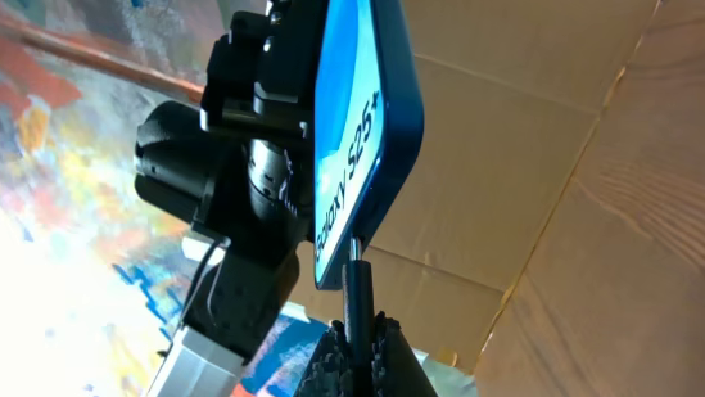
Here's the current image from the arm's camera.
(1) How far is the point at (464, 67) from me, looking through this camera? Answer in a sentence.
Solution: It's 0.75 metres away.
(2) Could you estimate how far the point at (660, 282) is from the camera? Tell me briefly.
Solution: 0.46 metres, roughly.
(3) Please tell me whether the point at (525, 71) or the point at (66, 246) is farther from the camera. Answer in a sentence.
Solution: The point at (66, 246) is further away.
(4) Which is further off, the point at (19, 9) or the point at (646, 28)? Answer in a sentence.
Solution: That's the point at (19, 9).
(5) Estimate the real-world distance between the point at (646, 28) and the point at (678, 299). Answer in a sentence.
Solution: They're about 0.49 metres apart.
